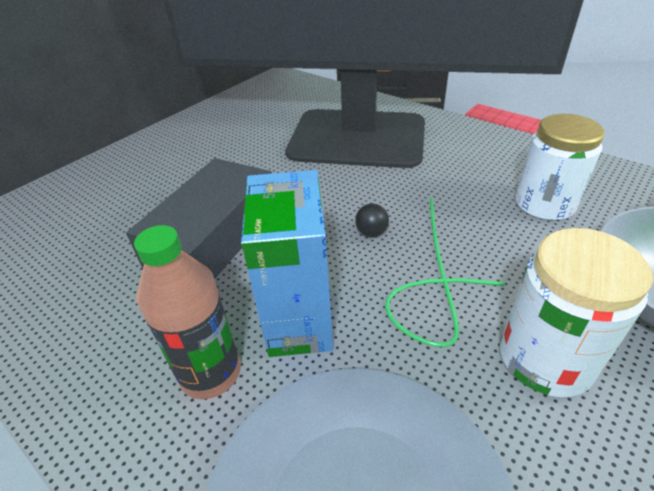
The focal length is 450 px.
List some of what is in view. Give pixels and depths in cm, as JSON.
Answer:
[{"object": "ball", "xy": [372, 220], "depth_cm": 54.0}, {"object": "jar", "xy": [559, 165], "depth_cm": 52.0}, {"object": "box", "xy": [288, 262], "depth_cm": 35.8}]

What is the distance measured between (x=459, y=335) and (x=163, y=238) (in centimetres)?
30.0

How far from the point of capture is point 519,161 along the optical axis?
682 mm

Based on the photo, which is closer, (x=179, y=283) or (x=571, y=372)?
(x=179, y=283)

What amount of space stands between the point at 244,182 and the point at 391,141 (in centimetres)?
27.6

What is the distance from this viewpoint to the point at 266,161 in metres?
0.717

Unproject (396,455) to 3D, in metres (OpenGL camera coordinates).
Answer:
(0.057, -0.171, -0.365)

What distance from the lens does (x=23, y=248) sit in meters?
0.587

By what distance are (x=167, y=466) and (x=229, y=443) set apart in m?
0.057

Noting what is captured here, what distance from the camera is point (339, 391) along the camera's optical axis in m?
0.400

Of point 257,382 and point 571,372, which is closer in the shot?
point 571,372

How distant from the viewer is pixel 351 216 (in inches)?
23.75

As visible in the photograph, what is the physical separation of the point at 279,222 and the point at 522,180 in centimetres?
37.0

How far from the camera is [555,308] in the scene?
33.5cm

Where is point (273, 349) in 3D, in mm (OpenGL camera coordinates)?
(-52, -102, -436)

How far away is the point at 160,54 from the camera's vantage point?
78.9 cm

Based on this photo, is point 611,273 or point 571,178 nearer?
point 611,273

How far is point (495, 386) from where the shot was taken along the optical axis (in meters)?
0.410
